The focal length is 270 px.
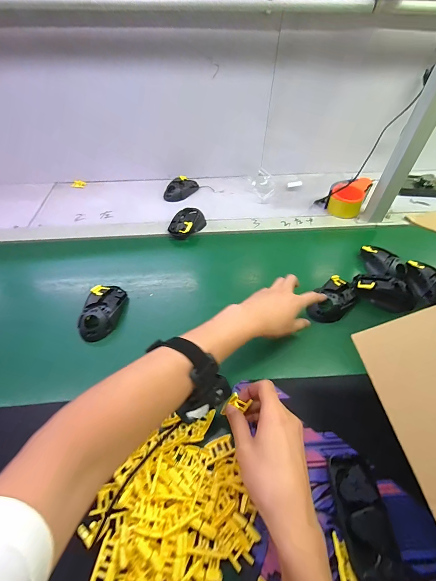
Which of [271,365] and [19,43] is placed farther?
[19,43]

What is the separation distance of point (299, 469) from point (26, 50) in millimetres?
1337

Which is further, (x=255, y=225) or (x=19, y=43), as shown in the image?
(x=19, y=43)

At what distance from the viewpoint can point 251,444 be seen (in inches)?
11.21

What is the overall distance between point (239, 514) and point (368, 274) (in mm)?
492

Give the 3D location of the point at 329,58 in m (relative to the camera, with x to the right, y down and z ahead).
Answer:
(0.264, -0.549, 0.638)

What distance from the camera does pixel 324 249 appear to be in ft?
2.417

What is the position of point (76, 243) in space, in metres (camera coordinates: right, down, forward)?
(-0.365, -0.121, 0.695)

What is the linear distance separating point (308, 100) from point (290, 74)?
3.05 inches

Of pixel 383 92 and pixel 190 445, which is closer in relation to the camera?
pixel 190 445

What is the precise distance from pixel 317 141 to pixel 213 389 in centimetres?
74.4

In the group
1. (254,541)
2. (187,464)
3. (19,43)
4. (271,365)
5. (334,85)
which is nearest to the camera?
(254,541)

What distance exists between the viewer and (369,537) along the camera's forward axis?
0.301m

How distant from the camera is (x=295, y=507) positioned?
246mm

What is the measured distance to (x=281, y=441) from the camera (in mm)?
275

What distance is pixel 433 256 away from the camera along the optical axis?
2.149ft

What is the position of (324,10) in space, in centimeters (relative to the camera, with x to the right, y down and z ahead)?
(23.0, -60.5, 58.4)

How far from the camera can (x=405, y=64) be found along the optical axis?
0.581 metres

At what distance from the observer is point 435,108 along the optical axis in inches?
20.25

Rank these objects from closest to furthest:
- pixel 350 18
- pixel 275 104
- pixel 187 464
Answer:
pixel 187 464
pixel 350 18
pixel 275 104

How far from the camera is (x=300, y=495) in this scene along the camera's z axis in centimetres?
25.2

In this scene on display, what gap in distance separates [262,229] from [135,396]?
54.9cm

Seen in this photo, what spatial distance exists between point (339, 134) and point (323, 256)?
326 millimetres
